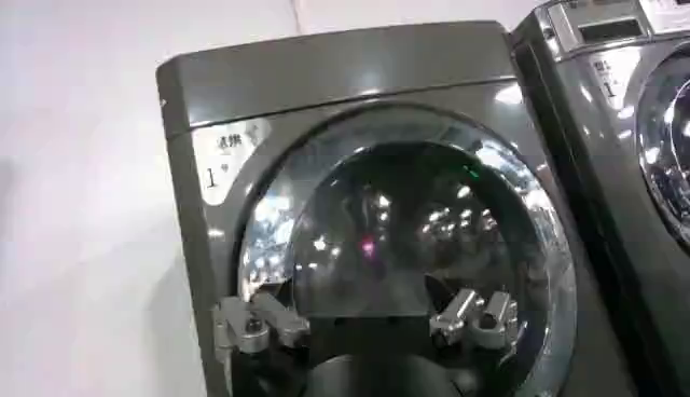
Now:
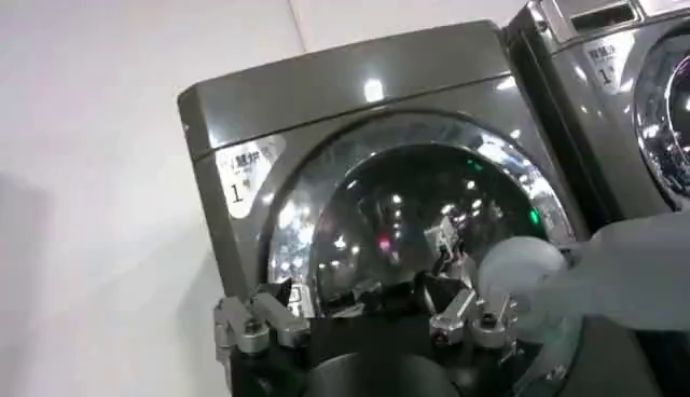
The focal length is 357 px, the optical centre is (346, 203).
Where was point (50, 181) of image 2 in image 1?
[17, 156]
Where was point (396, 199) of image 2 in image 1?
[383, 199]
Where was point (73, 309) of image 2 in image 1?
[29, 295]
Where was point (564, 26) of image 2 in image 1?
[571, 35]
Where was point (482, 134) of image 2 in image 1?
[481, 137]
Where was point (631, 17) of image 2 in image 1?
[638, 33]
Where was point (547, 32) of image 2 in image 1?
[553, 41]
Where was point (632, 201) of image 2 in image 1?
[630, 223]
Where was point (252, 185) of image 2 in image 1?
[230, 170]
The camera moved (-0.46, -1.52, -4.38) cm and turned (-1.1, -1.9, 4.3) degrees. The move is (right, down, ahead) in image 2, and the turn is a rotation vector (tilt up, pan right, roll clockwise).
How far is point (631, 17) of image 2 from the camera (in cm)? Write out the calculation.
Same point in image 1: (638, 33)
Lens distortion: small
Corrected for the turn = (638, 33) rotated by (1.1, 1.9, -4.3) degrees = (647, -3)
Shift in y = -3 - 17 = -20 px
Pixels from centre = -3 - 203 = -206 px
Depth = (focal length · move down - pixels from centre · move ahead) / shift = (357 · (-1.52) - (-206) · (-4.38)) / (-20) = (-542.64 - 902.28) / (-20) = -1444.92 / (-20) = 72.2 cm
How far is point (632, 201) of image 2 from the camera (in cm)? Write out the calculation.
Same point in image 1: (630, 223)
Lens distortion: small
Corrected for the turn = (630, 223) rotated by (1.1, 1.9, -4.3) degrees = (650, 194)
Shift in x = 650 - 632 = 18 px
Pixels from centre = 650 - 346 = 304 px
Depth = (focal length · move right - pixels from centre · move ahead) / shift = (357 · (-0.46) - 304 · (-4.38)) / 18 = (-164.22 - (-1331.52)) / 18 = 1167.3 / 18 = 64.8 cm
